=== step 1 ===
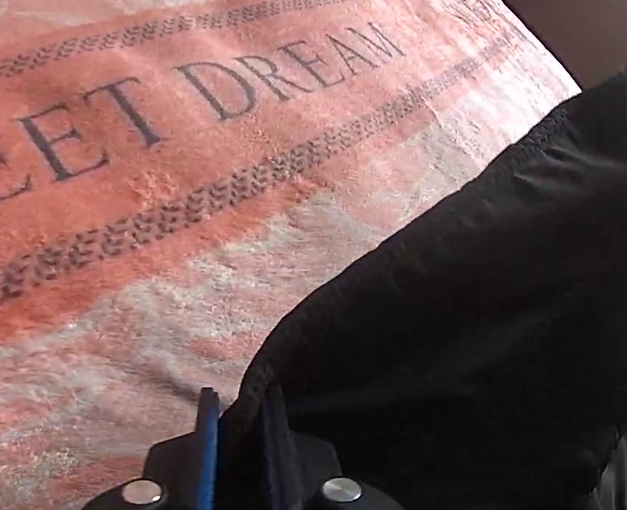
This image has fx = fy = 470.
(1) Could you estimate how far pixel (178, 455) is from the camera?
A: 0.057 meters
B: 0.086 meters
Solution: B: 0.086 meters
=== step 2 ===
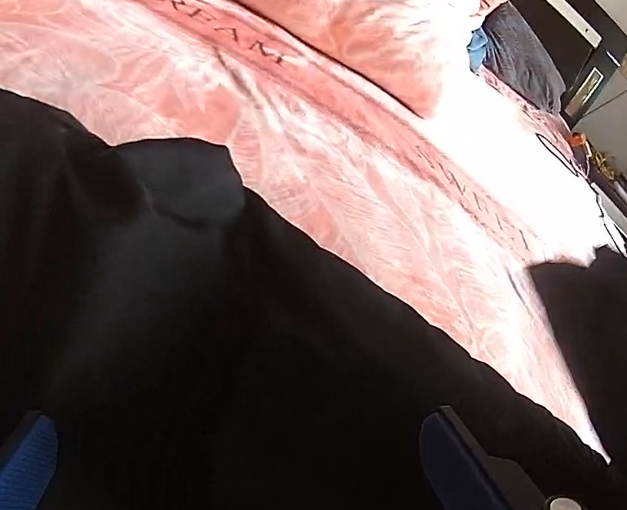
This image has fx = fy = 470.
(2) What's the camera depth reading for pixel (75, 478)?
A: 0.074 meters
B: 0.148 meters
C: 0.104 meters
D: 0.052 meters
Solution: C: 0.104 meters
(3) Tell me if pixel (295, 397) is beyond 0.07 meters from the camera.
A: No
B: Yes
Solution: B: Yes
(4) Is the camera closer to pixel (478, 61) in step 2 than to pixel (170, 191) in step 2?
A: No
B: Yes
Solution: A: No
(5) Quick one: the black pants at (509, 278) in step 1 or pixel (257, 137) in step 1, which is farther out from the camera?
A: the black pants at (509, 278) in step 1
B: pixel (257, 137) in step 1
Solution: B: pixel (257, 137) in step 1
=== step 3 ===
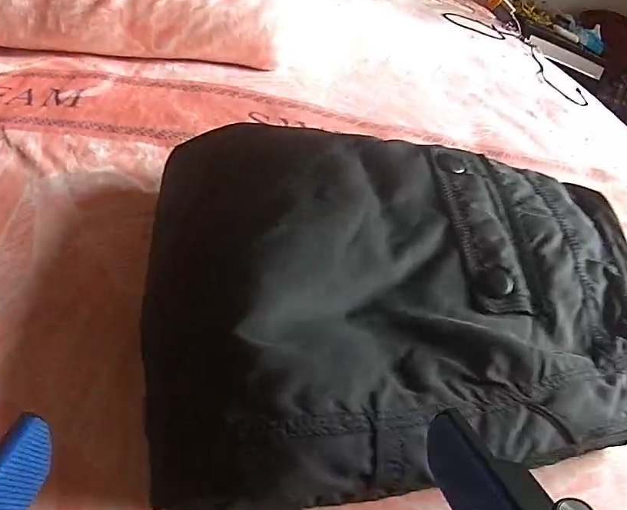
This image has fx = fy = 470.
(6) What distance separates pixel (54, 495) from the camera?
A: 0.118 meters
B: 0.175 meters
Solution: B: 0.175 meters
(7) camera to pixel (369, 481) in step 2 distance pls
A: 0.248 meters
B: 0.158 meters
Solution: B: 0.158 meters
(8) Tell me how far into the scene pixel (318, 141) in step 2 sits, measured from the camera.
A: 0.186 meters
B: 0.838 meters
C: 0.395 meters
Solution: C: 0.395 meters
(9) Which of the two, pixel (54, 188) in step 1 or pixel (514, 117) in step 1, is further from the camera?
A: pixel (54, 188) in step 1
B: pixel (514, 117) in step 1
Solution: B: pixel (514, 117) in step 1
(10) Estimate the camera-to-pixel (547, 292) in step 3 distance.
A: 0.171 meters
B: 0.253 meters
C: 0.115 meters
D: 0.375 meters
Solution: B: 0.253 meters
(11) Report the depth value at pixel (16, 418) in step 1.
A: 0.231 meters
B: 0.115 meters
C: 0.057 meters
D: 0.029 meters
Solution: B: 0.115 meters
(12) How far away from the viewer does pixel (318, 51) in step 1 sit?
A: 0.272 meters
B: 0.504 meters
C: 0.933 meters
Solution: A: 0.272 meters
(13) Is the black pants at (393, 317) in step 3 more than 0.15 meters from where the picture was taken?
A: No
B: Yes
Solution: B: Yes
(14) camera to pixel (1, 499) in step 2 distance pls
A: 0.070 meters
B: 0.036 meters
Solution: A: 0.070 meters
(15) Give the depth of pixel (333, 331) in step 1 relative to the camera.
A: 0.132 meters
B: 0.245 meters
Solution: A: 0.132 meters
